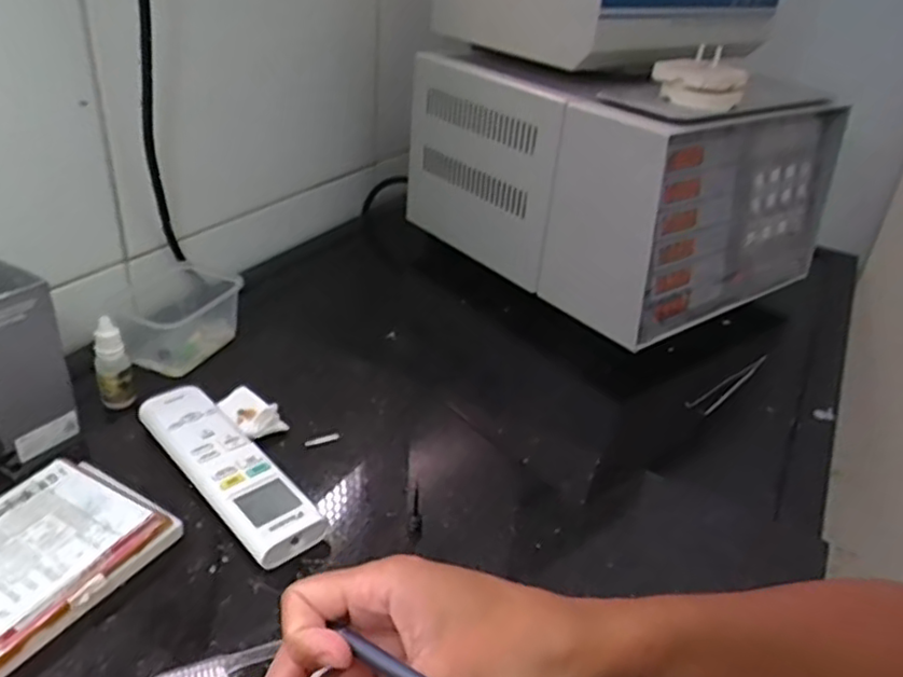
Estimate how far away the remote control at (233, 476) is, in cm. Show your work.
Edge pixels: (167, 390), (303, 553)
Actual span parallel to the image plane ≈ 14.1 cm
Span in the image = √((303 − 167)² + (553 − 390)²) = 212 px
Focal length ≈ 700 px
Depth = focal length × actual span ÷ span in the image = 700 × 14.1 ÷ 212 = 46.6 cm
